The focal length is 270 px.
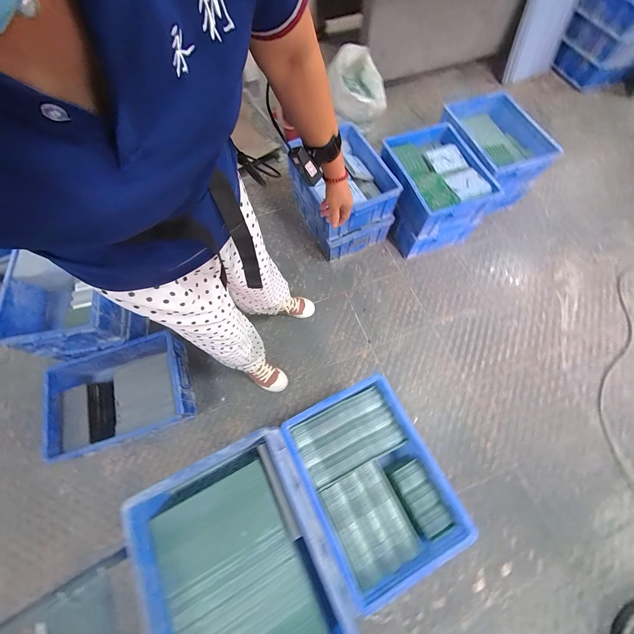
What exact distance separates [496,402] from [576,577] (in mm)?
567

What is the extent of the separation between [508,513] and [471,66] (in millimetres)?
2535

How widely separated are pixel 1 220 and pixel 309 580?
749 millimetres

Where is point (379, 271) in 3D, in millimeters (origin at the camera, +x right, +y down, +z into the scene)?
(308, -228, 1326)

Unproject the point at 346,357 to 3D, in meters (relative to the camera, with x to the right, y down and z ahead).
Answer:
(0.130, 0.176, 1.170)

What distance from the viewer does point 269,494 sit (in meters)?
0.617

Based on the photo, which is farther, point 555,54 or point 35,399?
point 555,54

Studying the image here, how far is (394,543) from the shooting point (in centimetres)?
71.1

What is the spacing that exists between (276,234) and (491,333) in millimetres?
1147

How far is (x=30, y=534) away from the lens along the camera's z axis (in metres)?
0.960

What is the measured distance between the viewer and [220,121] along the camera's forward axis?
0.825 feet

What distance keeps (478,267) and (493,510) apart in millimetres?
1018

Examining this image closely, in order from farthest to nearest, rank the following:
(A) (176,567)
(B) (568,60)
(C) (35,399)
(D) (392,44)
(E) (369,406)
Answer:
(B) (568,60)
(D) (392,44)
(C) (35,399)
(E) (369,406)
(A) (176,567)

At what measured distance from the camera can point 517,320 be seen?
121.8 centimetres

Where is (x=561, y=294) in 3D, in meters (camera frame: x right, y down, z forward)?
(1.167, -0.106, 1.276)

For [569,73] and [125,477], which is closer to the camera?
[125,477]

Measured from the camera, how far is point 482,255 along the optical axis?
1353 mm

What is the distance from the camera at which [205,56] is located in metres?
0.209

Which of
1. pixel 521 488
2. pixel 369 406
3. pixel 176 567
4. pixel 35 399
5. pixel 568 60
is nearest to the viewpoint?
pixel 176 567

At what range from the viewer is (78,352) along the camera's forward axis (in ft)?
3.462

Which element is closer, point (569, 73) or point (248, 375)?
point (248, 375)

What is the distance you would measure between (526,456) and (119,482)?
1552 mm

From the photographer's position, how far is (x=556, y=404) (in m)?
1.088
